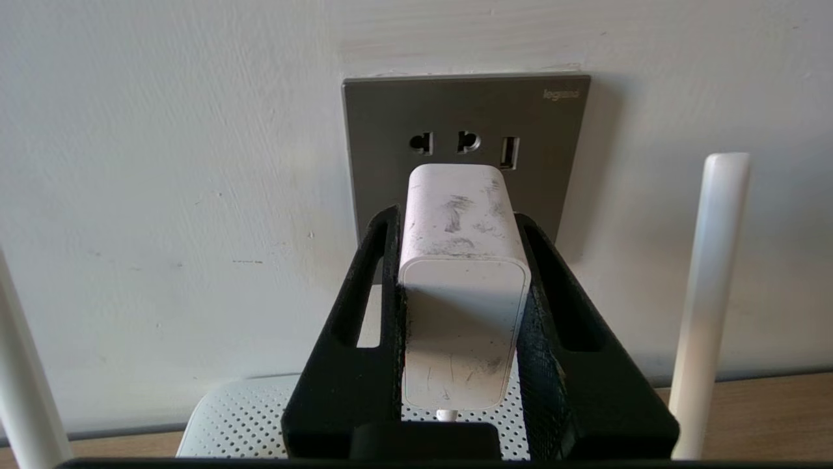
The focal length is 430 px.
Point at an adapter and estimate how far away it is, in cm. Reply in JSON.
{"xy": [463, 286], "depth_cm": 9.4}
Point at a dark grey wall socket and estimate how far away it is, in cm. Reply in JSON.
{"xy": [466, 111], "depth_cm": 15.2}
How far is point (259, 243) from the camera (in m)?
0.18
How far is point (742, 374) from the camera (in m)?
0.28
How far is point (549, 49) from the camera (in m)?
0.15
